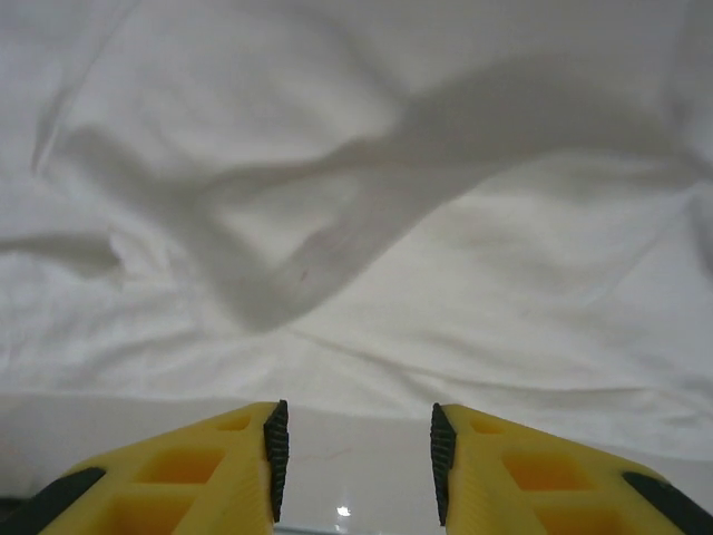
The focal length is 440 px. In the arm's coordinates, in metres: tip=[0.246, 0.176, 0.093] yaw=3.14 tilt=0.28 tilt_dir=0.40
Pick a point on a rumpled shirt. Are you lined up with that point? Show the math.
Rumpled shirt: at (357, 223)
Where the gripper would land: (415, 247)
Offset right in the picture ≈ -0.022 m
Offset up in the picture ≈ 0.007 m
Picture right, in the arm's axes = (cos(yaw), sin(yaw)) = (cos(3.14), sin(3.14)) = (-1.000, 0.002)
Picture up, in the arm's axes = (-sin(yaw), cos(yaw)) = (-0.002, -1.000)
Move = offset right * picture right + offset up * picture up = -0.022 * (-1.000, 0.002) + 0.007 * (-0.002, -1.000) = (0.022, -0.007) m
Goal = tip + move = (0.246, 0.176) + (0.022, -0.007) = (0.268, 0.169) m
Distance to move = sqrt(0.022^2 + (-0.007)^2) = 0.023 m
Lined up (within 0.02 m)? 0.023 >= 0.02, so no
